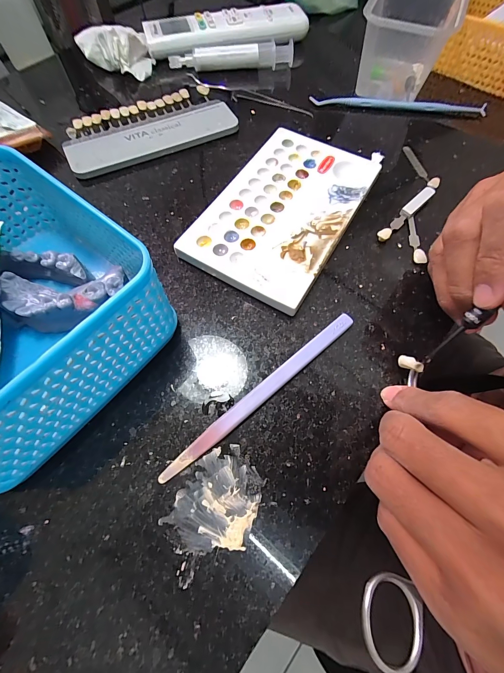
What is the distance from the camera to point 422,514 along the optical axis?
0.330ft

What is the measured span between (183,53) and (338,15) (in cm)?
28.2

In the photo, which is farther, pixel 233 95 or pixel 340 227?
pixel 233 95

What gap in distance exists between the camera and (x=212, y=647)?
0.124 metres

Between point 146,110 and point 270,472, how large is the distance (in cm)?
32.2

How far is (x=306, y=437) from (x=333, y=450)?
0.015 metres

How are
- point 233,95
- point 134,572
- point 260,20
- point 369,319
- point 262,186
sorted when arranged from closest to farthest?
point 134,572
point 369,319
point 262,186
point 233,95
point 260,20

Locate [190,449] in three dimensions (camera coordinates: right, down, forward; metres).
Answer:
(-0.032, 0.059, 0.154)

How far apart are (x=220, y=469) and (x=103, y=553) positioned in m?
0.064

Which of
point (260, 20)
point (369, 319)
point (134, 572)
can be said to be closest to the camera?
point (134, 572)

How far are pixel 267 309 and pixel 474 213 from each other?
0.116 meters

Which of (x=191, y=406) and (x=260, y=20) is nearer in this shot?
(x=191, y=406)

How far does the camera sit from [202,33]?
0.310 meters

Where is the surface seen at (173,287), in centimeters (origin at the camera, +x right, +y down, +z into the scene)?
(-5.3, -3.3, 19.9)

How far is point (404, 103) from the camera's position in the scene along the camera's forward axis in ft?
0.931

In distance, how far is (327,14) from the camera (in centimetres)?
41.9

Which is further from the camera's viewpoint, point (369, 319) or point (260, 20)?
point (260, 20)

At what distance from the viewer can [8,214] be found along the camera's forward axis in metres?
0.185

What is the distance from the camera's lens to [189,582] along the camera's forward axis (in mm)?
133

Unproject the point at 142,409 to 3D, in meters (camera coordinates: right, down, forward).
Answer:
(-0.061, 0.041, 0.165)

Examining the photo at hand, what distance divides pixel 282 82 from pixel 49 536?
43.6 centimetres

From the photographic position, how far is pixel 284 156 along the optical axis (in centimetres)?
24.0

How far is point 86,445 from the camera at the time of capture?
0.516ft
